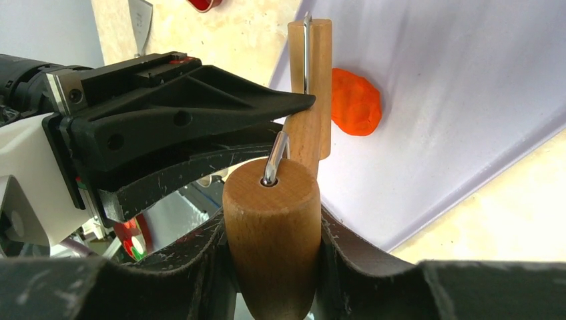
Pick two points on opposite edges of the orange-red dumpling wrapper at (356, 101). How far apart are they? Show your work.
True size ~ 5.5 cm
Opposite edges: (356, 75), (356, 135)
Apparent size = 135 - 75 = 60 px
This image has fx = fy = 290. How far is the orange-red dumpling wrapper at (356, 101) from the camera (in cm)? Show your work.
Depth = focal length * true size / apparent size = 290 * 5.5 / 60 = 26.6 cm
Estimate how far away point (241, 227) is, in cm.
8.8
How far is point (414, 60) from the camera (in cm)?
23.1
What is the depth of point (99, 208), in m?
0.139
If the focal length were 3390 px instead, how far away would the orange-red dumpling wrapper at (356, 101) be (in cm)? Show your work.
Depth = focal length * true size / apparent size = 3390 * 5.5 / 60 = 310.8 cm
